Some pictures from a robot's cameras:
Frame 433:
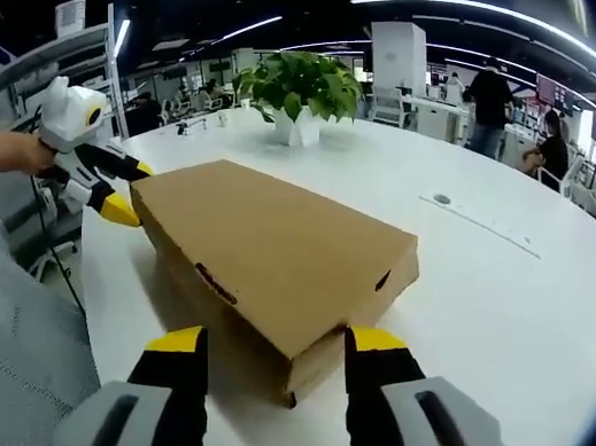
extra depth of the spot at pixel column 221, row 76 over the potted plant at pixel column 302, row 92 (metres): 5.0
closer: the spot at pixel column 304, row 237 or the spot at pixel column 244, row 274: spot at pixel column 244, row 274
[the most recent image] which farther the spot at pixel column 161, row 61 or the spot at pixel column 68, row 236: spot at pixel column 161, row 61
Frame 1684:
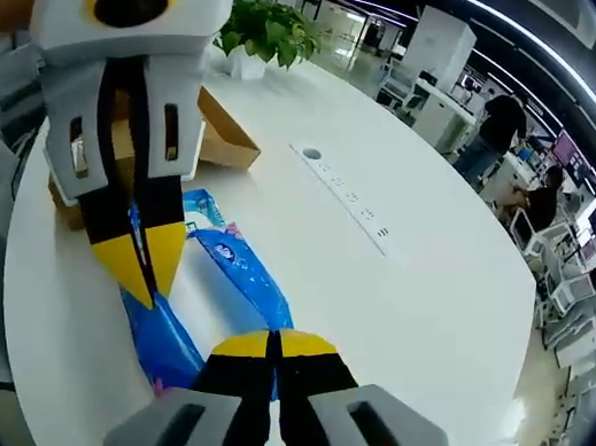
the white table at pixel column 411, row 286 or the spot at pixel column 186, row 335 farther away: white table at pixel column 411, row 286
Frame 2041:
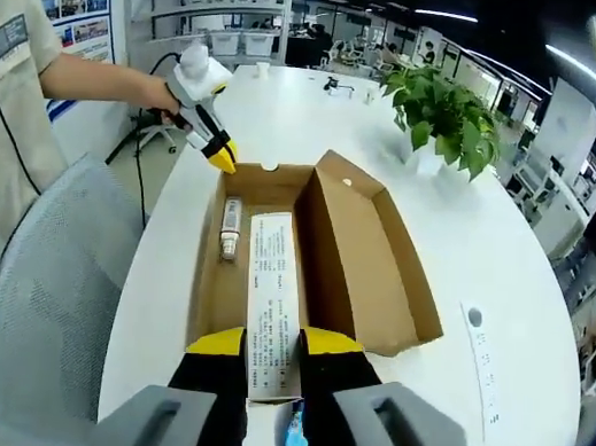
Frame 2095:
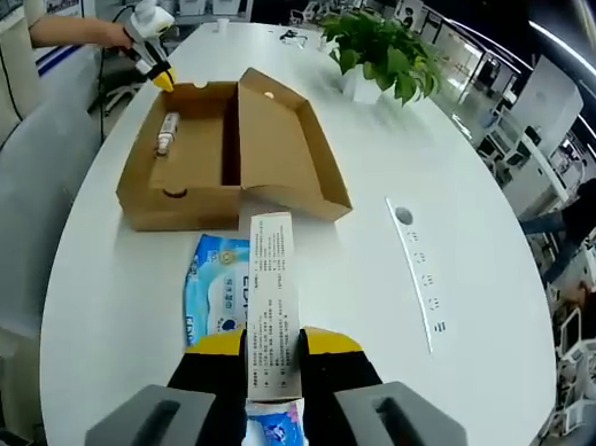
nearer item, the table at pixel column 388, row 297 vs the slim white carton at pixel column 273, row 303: slim white carton
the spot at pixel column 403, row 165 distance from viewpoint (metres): 0.5
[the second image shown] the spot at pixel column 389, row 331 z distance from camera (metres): 0.3
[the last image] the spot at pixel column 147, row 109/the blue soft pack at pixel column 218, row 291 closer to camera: blue soft pack at pixel column 218, row 291
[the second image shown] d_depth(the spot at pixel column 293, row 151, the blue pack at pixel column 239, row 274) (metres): 0.3
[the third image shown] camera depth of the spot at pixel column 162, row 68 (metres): 1.5
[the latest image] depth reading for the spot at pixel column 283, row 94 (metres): 0.5
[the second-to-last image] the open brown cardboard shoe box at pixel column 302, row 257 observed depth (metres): 0.4
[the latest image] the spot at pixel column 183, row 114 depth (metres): 0.4
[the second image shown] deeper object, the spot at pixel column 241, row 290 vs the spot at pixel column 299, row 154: spot at pixel column 299, row 154
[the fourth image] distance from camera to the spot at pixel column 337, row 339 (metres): 0.1
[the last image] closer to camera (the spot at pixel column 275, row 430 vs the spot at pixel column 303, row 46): spot at pixel column 275, row 430
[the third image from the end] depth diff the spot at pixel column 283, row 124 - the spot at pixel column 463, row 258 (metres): 0.1
